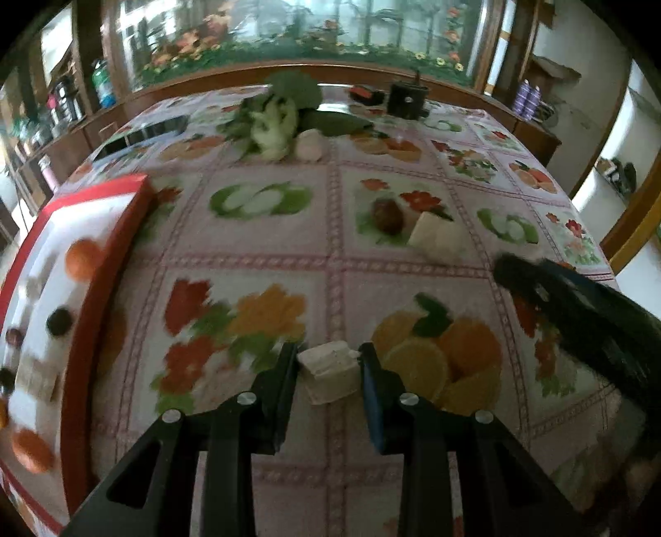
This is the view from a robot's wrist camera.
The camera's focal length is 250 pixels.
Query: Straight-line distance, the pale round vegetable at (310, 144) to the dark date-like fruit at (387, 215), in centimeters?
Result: 10.8
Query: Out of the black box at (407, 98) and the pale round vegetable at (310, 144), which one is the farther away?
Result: black box
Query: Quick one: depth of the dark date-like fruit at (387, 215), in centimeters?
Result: 16.8
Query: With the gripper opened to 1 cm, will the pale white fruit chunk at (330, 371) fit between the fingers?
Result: No
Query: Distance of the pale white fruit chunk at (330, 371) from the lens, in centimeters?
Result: 10.1
